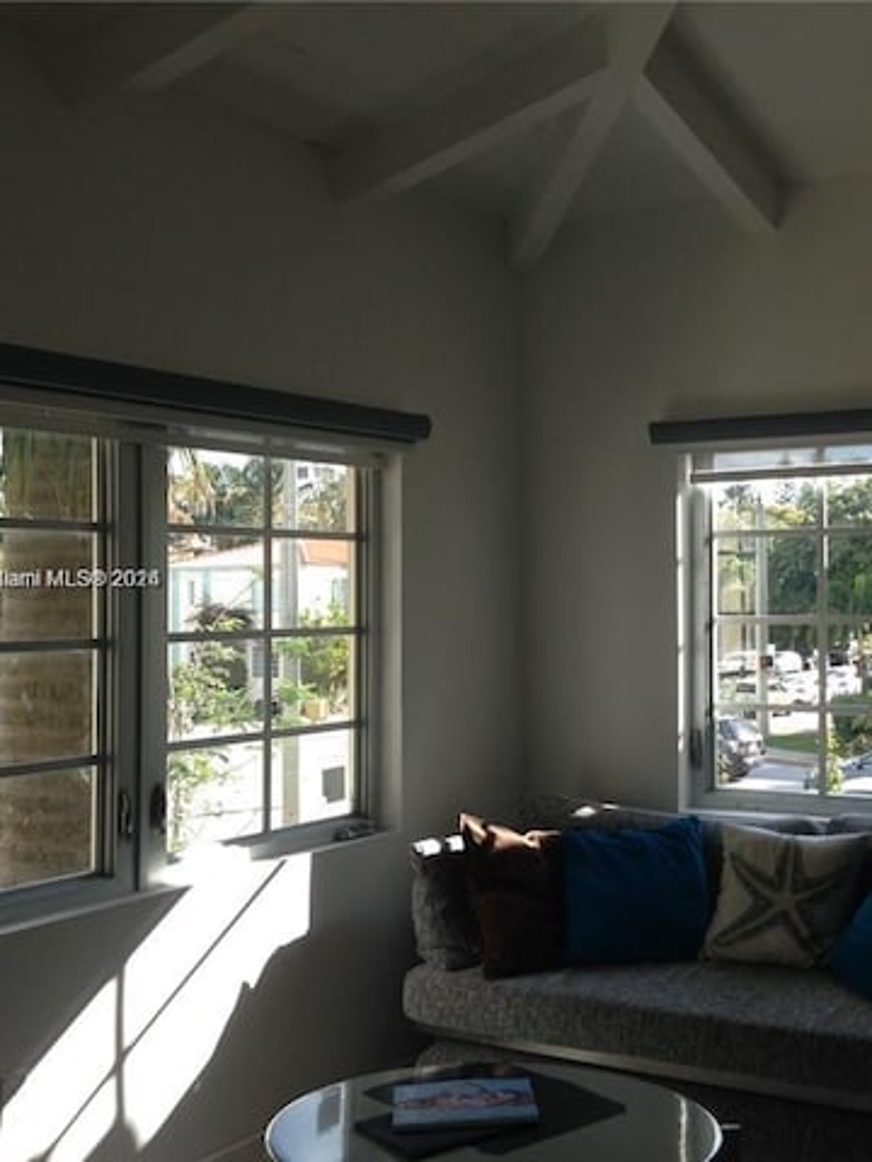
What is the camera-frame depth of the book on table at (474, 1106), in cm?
250.6
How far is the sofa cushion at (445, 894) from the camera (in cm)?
358.4
